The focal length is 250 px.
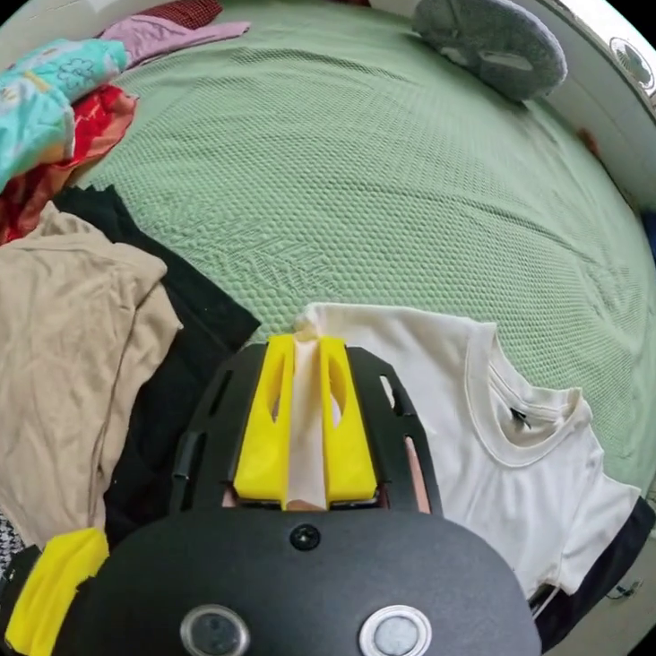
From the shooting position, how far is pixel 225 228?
0.22 metres

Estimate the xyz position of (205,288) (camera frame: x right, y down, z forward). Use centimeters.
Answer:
(-10.4, -3.5, 19.7)

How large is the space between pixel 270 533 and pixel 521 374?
304mm

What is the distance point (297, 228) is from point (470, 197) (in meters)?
0.24

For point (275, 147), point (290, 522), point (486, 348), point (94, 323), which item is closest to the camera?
point (290, 522)

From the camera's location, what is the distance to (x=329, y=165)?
266mm

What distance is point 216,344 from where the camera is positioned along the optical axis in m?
0.18

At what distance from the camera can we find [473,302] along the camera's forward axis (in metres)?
0.25

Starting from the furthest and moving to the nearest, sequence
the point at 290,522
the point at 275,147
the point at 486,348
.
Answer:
the point at 275,147 > the point at 486,348 > the point at 290,522

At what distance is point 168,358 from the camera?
168 millimetres

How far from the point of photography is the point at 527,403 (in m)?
0.21

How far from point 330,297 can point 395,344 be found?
7.0 cm

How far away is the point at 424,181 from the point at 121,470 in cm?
43.9

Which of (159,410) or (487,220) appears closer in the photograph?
(159,410)

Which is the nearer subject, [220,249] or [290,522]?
[290,522]

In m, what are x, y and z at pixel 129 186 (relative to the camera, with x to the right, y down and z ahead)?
(-0.240, -0.180, 0.220)

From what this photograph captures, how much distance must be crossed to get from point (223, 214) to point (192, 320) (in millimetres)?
115

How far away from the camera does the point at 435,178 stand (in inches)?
11.24

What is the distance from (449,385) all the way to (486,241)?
19.7 centimetres

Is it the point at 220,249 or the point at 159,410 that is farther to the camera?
the point at 220,249

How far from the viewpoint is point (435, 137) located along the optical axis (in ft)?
1.02

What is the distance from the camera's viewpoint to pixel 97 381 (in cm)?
13.1

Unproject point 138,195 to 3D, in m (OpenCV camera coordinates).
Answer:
(-0.216, -0.159, 0.217)
